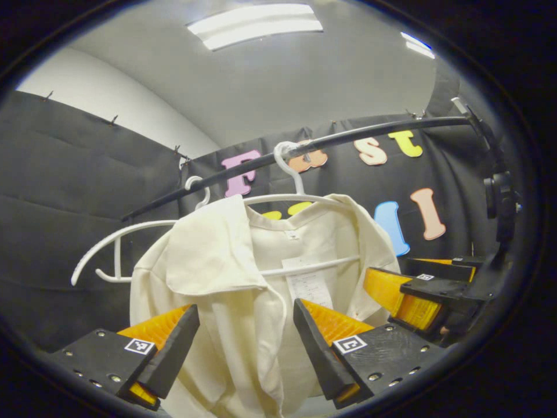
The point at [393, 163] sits 32.4 in from the camera.
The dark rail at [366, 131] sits 10.2 in from the camera.
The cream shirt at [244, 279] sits 5.5 in from the camera.
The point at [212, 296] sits 5.9 in from the camera.
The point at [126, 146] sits 33.0 in from the camera.
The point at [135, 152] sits 35.8 in from the camera.
